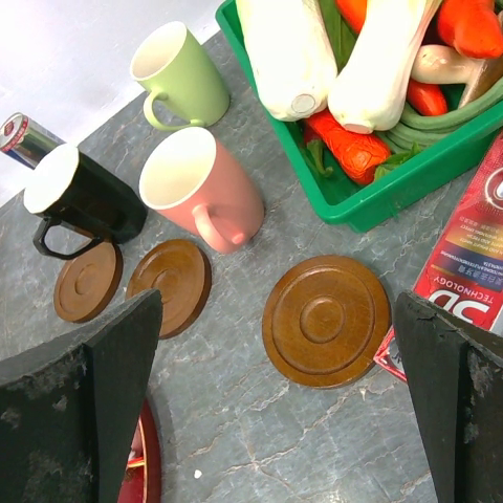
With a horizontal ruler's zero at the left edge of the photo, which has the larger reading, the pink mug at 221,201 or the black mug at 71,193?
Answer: The pink mug
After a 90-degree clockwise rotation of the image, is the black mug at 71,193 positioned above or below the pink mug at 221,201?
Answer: Above
